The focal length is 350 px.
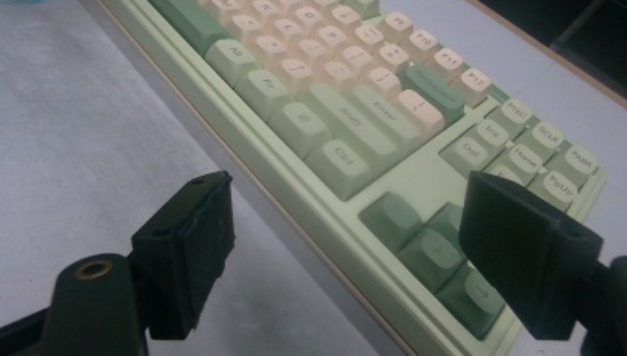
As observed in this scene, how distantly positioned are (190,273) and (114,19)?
173mm

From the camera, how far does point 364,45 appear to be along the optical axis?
185 millimetres

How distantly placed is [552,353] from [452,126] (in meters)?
0.107

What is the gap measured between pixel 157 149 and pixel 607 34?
1.647 metres

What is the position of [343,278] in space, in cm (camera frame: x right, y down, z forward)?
(1.1, 3.8, 12.9)

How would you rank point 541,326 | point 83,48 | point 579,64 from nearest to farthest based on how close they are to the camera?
point 541,326, point 83,48, point 579,64

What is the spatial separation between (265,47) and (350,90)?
1.73 inches

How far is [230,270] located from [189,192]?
1.96 inches

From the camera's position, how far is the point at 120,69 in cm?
16.7

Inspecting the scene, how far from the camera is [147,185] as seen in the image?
0.133 m

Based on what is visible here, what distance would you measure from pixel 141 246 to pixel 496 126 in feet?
0.532

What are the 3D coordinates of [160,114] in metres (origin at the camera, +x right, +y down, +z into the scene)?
(-0.069, -0.029, 0.157)

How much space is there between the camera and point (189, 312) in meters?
0.068

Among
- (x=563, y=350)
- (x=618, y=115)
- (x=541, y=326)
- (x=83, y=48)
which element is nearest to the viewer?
(x=541, y=326)

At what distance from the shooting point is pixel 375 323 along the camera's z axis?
12.5 centimetres

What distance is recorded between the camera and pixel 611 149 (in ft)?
0.874

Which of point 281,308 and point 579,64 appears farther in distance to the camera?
point 579,64

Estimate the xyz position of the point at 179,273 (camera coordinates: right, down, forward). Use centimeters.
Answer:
(-2.6, 1.8, 6.5)

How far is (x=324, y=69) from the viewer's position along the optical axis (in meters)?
0.163

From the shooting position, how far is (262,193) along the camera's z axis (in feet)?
0.470

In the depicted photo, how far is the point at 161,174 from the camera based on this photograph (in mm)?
138

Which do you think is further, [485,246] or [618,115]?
[618,115]

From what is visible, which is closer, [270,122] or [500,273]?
[500,273]
